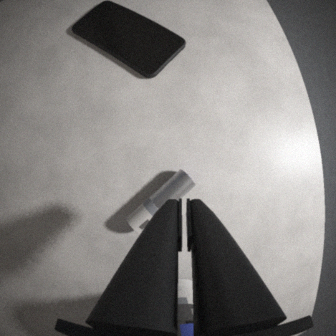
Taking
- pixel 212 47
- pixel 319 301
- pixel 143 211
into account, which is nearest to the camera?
pixel 143 211

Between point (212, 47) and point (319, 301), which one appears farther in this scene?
point (319, 301)

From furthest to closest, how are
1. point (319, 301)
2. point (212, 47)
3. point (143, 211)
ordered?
point (319, 301)
point (212, 47)
point (143, 211)

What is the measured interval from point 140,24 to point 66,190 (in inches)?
8.14

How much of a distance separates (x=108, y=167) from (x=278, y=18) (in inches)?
65.10

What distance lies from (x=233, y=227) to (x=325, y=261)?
4.834ft

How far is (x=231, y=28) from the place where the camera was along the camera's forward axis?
7.81 inches

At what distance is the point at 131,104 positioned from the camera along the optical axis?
0.189 meters

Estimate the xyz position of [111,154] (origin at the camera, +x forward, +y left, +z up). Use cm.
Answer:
(18.8, 5.6, 1.4)

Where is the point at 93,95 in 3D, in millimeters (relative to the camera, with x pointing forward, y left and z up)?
(187, 81, 78)

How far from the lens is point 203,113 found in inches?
7.62

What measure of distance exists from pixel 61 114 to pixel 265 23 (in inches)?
11.97

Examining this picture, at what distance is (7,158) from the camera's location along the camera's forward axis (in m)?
0.179

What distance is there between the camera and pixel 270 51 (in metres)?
0.201

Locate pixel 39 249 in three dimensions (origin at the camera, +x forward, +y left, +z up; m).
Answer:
(0.180, 0.153, -0.097)

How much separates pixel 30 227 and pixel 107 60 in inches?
8.38

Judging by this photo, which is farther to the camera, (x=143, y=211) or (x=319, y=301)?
(x=319, y=301)

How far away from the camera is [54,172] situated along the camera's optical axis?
0.183m

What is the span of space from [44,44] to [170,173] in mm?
240

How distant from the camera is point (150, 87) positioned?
0.191 metres

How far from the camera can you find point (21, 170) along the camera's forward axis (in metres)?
0.181

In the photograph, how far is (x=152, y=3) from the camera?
193mm
